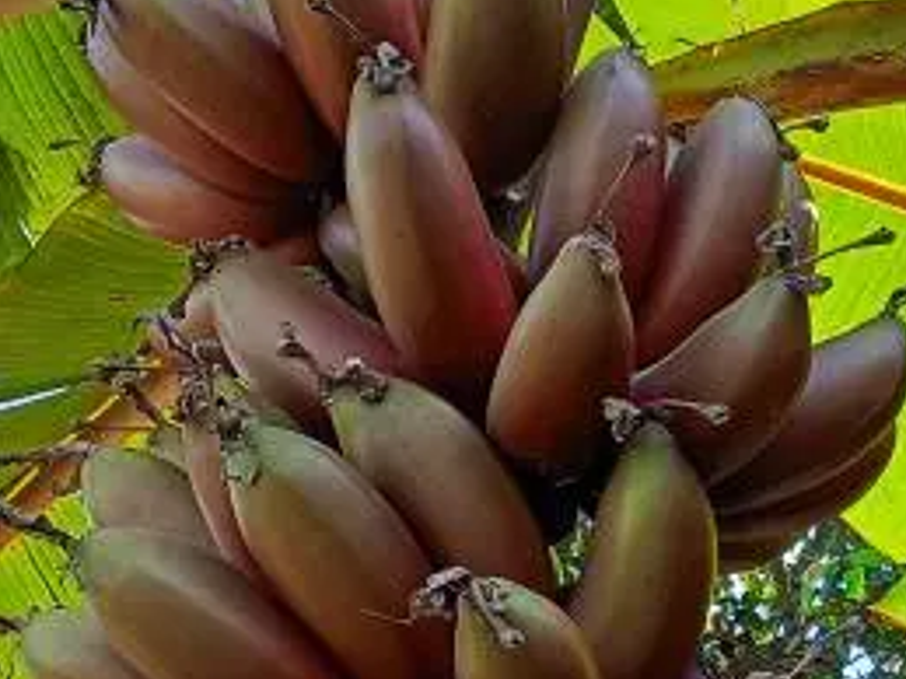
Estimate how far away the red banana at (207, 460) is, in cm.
81.7
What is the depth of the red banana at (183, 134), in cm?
98.0
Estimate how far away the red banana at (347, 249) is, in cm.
94.5
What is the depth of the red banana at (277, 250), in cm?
93.3
